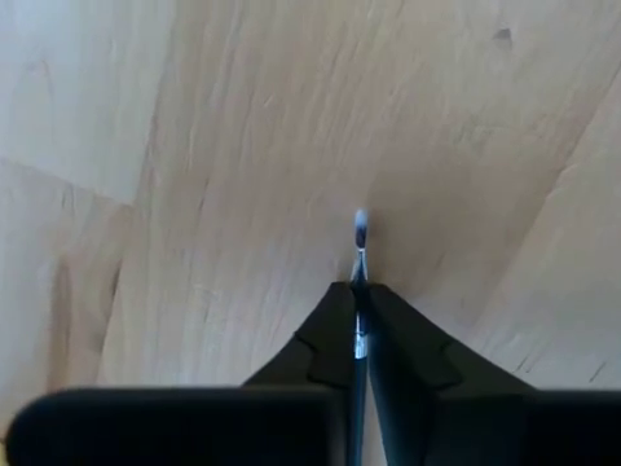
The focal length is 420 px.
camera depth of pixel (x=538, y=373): 10.5 cm
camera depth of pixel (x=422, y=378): 6.3 cm
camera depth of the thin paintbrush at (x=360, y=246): 10.1 cm
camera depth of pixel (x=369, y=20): 8.4 cm
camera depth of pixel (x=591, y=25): 7.9 cm
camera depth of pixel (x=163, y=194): 10.4 cm
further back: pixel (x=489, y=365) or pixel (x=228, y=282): pixel (x=228, y=282)
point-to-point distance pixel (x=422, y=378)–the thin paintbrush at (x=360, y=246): 4.3 cm
